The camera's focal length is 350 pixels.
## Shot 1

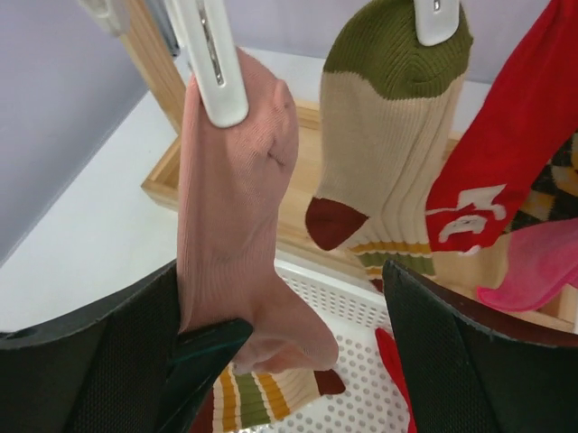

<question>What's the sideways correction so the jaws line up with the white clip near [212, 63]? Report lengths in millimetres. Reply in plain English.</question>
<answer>My estimate is 21 mm to the left.</answer>
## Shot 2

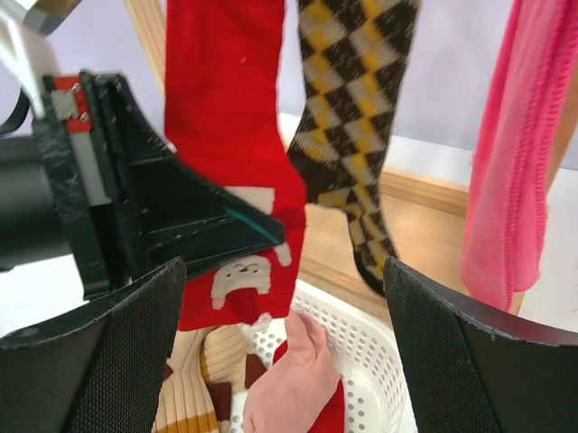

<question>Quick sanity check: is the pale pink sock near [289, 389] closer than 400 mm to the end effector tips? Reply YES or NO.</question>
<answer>YES</answer>
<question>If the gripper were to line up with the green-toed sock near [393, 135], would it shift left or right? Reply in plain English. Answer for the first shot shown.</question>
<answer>Right for the green-toed sock near [393, 135].</answer>
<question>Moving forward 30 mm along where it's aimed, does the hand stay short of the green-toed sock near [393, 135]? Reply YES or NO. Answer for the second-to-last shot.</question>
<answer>YES</answer>
